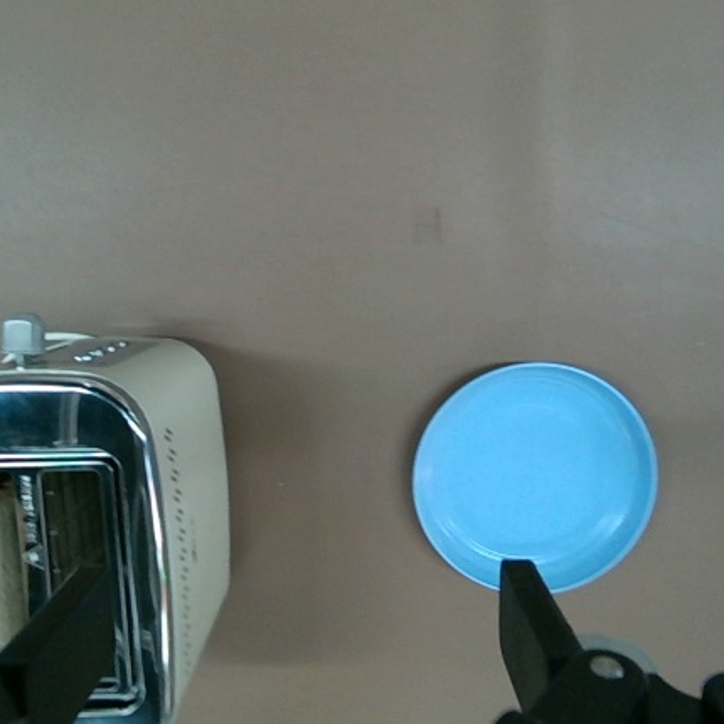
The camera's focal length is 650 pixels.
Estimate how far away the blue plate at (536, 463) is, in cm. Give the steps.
Real span ≈ 19.9 cm
Opposite edges: (415, 478), (657, 478)
Span in pixels = 657 - 415 = 242 px
Distance from the camera = focal length · real span / span in pixels = 650 · 19.9 / 242 = 53.5 cm
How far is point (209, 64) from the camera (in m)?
0.521
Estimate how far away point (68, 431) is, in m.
0.370
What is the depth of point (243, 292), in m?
0.543
